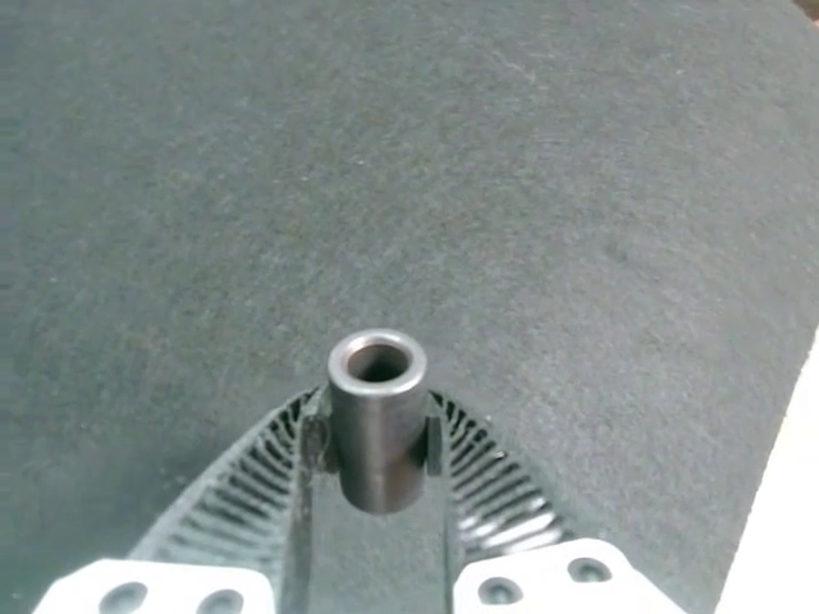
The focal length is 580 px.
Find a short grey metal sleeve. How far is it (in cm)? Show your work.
Location: (378, 448)
Opposite edges: (332, 421), (425, 421)
Apparent size = 425 − 332 = 93 px
Real size ≈ 1.9 cm
Depth = focal length × real size / apparent size = 580 × 1.9 / 93 = 11.8 cm
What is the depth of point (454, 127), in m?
0.219
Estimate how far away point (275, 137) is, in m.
0.197
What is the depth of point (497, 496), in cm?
9.3
